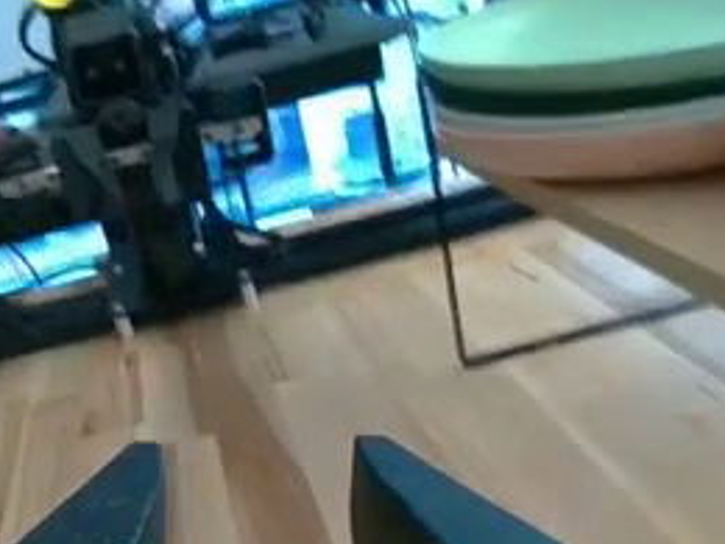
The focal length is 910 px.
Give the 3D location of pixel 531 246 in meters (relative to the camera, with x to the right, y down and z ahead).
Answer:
(0.126, -0.018, 0.753)

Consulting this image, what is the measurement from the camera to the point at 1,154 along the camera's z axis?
1.14 meters

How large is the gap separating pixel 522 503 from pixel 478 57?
0.21 meters

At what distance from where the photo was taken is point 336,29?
3.752 feet

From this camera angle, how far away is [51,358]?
719 mm

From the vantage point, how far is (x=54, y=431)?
1.936 ft

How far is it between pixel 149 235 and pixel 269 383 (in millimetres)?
204

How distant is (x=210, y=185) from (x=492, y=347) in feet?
0.68

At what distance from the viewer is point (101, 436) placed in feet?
1.87

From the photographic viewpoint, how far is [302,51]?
1.09 m

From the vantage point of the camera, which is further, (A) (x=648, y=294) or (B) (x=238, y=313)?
(B) (x=238, y=313)

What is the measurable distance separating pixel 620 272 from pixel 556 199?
303 mm

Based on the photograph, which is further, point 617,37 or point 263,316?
point 263,316

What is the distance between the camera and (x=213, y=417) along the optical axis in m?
0.58

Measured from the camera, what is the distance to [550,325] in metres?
0.62

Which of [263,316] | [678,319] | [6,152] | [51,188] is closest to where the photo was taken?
[678,319]

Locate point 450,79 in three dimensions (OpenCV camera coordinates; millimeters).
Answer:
(34, -79, 396)

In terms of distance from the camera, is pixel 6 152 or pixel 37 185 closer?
pixel 37 185

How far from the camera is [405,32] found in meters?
1.14

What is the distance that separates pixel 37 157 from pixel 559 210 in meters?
0.91

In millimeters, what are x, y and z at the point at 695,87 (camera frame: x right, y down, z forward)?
(110, -62, 343)

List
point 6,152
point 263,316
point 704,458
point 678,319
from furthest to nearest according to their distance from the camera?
point 6,152
point 263,316
point 678,319
point 704,458

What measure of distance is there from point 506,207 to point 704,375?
307 millimetres
